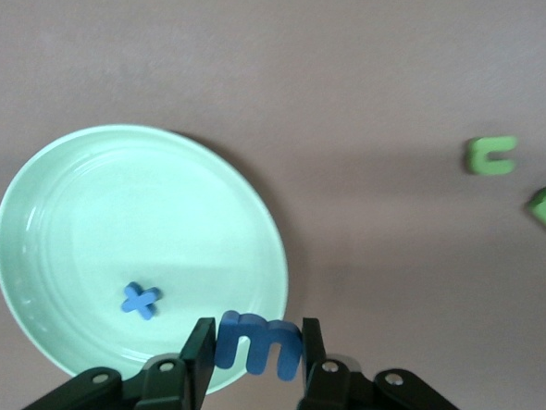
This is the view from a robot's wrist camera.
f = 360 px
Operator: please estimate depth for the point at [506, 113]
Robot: Around 221 millimetres.
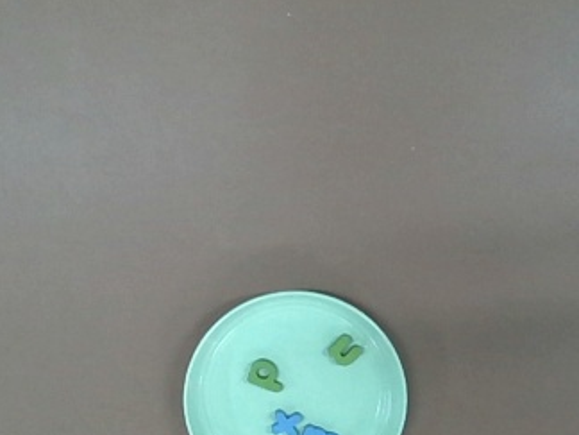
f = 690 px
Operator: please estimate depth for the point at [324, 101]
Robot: Around 621 millimetres.
